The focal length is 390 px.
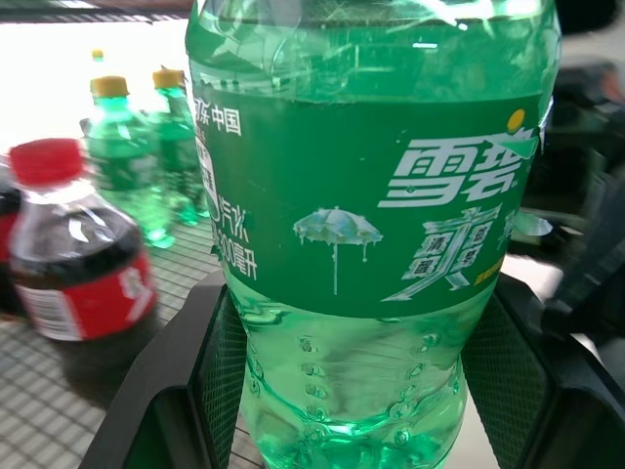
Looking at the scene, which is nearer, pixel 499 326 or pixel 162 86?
pixel 499 326

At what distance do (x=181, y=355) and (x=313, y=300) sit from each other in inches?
0.95

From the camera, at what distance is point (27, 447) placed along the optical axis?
8.62 inches

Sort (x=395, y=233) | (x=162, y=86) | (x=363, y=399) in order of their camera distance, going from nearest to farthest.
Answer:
1. (x=395, y=233)
2. (x=363, y=399)
3. (x=162, y=86)

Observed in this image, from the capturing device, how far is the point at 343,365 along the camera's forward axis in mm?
70

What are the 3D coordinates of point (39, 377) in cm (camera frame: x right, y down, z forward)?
(-18.5, 9.6, 25.8)

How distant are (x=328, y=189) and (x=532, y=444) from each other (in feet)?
0.17

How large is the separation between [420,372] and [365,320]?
0.064ft

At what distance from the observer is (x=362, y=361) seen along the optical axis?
0.225 ft

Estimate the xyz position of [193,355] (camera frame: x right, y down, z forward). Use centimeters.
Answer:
(-2.0, 2.0, 6.3)

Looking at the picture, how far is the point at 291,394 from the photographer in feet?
0.26

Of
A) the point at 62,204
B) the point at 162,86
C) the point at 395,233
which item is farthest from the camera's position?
the point at 162,86

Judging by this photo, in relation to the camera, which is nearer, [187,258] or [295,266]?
[295,266]

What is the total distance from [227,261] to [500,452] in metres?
0.06

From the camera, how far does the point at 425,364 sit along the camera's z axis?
0.235 ft

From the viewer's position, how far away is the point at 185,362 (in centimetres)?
6.2

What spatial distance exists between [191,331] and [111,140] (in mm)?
307

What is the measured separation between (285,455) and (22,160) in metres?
0.17

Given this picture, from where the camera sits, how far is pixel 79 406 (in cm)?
24.0

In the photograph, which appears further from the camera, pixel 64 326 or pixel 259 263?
pixel 64 326

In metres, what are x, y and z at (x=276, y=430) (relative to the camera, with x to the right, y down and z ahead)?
(-0.008, 0.044, 0.087)

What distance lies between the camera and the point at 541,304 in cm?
7.0

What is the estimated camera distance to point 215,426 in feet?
0.22
